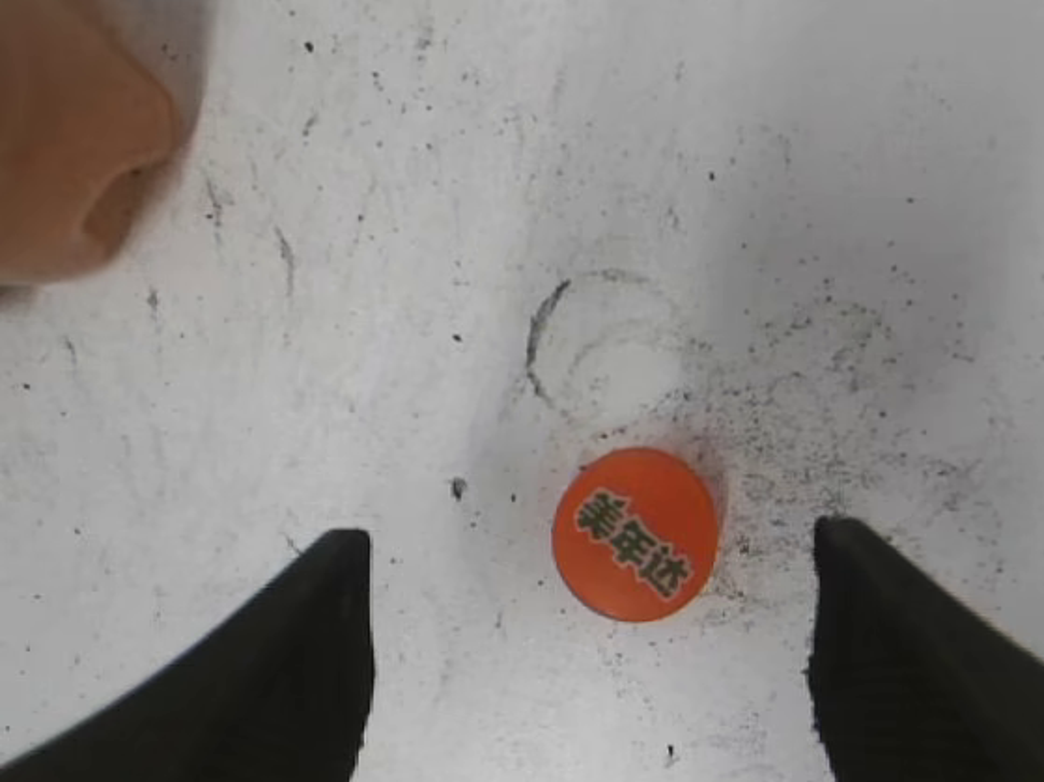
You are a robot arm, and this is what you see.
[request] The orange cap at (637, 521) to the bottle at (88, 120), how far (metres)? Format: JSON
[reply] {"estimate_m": 0.113}
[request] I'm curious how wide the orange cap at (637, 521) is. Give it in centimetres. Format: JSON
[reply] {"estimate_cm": 2.9}
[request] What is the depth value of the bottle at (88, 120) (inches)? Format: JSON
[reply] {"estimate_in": 6.0}
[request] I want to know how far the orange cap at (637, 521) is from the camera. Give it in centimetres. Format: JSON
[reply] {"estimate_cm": 15.7}
